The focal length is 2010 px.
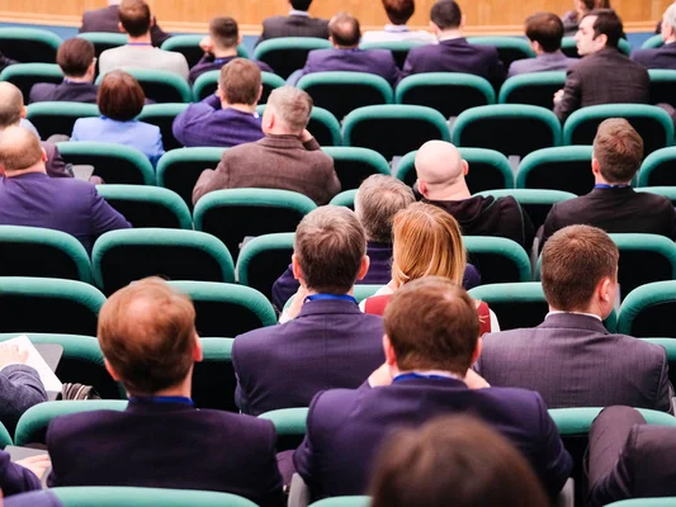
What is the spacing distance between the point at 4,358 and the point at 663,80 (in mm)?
6931

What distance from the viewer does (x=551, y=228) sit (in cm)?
812

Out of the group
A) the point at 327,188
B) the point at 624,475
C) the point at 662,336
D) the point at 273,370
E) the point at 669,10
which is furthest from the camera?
the point at 669,10

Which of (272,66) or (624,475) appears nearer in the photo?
(624,475)

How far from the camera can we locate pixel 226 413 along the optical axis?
4695 millimetres

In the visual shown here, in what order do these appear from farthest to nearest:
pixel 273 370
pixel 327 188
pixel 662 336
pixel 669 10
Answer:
pixel 669 10, pixel 327 188, pixel 662 336, pixel 273 370

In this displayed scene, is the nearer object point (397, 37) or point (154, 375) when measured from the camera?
point (154, 375)

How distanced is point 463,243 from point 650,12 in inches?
450

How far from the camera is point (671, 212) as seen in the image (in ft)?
26.3

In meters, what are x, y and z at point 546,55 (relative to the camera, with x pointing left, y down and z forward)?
(-1.32, -1.26, 12.76)

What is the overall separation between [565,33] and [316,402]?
1097cm

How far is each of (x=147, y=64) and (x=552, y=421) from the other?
8.43 metres

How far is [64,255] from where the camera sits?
741 centimetres

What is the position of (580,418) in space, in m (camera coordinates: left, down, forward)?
(-0.60, 0.41, 5.00)

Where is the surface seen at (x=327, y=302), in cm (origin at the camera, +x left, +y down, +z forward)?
(3, 14, 583)

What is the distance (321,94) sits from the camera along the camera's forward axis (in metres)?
11.8

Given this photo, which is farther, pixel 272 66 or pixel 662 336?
pixel 272 66

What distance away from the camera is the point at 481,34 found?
17859mm

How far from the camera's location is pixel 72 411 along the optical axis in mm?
5036

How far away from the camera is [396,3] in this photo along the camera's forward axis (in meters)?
13.9

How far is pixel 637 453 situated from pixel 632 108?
5885mm

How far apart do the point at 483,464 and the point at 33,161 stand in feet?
19.9

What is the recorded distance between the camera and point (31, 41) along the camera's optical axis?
577 inches
